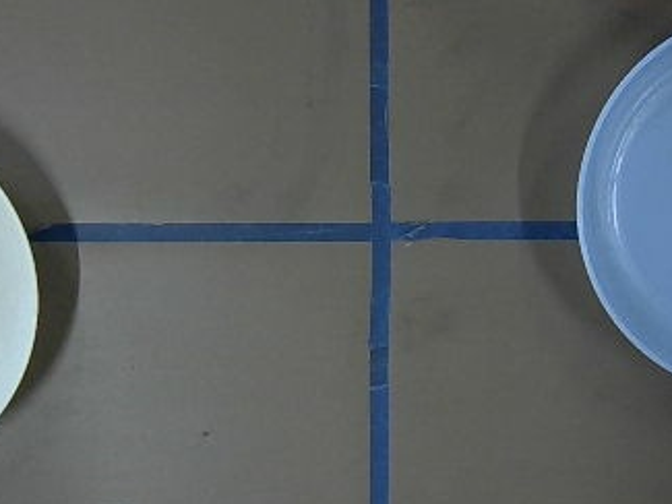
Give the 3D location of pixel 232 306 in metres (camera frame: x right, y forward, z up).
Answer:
(-0.055, 0.520, -0.029)

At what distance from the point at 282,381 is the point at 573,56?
0.764ft

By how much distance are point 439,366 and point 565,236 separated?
0.098 meters

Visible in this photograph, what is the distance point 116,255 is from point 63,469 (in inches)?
4.79

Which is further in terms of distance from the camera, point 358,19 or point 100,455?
point 100,455

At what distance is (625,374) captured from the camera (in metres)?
0.524

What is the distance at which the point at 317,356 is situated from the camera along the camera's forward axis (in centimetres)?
52.4

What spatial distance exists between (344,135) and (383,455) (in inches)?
6.90

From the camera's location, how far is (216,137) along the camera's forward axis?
50.7 centimetres

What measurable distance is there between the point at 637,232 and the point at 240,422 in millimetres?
236

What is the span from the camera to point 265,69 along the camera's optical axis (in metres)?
0.502

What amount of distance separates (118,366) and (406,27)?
238 mm

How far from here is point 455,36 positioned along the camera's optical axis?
49.9cm

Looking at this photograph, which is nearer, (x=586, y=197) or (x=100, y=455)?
(x=586, y=197)

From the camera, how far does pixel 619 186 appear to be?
1.655 ft

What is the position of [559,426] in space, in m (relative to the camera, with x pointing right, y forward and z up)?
(0.121, 0.529, -0.095)

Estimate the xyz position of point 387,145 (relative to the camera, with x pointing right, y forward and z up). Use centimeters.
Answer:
(2.7, 50.7, 5.7)

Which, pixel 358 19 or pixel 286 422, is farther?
pixel 286 422

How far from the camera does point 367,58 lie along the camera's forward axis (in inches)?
19.71

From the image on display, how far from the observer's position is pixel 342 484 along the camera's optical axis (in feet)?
1.753

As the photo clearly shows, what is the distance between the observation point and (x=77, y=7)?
19.60 inches
